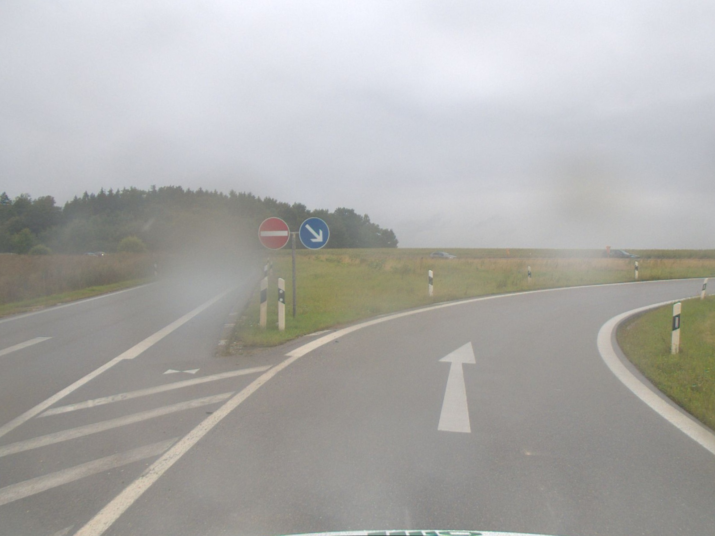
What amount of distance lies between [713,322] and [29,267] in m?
29.9

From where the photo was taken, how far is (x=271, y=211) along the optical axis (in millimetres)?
17614

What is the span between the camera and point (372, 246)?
1753 centimetres

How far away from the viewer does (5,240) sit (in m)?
18.3

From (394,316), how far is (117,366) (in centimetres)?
928

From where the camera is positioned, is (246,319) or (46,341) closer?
(46,341)

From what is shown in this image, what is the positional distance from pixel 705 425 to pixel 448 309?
13757mm

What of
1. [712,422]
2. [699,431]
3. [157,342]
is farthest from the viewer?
[157,342]

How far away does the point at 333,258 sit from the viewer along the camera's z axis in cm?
1762

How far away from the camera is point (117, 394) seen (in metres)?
7.99

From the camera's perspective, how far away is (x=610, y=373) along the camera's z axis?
10354mm

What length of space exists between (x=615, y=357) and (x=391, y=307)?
928 cm

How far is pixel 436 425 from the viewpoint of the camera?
671cm

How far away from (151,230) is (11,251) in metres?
4.17

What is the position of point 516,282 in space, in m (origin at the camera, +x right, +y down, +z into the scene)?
(7.57, 0.66, 33.99)

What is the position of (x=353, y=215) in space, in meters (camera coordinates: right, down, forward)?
(-0.09, -1.21, 17.52)

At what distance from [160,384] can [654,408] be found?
18.4 feet

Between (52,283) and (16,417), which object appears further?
(52,283)

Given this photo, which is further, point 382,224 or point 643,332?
point 382,224

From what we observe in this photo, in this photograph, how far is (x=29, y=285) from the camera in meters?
34.3

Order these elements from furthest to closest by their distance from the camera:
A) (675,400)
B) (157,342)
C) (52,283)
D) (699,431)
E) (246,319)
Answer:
(52,283) > (246,319) > (157,342) > (675,400) > (699,431)

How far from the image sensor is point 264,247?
1754 centimetres

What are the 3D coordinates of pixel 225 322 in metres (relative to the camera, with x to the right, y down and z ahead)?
(-3.07, 1.22, 17.01)
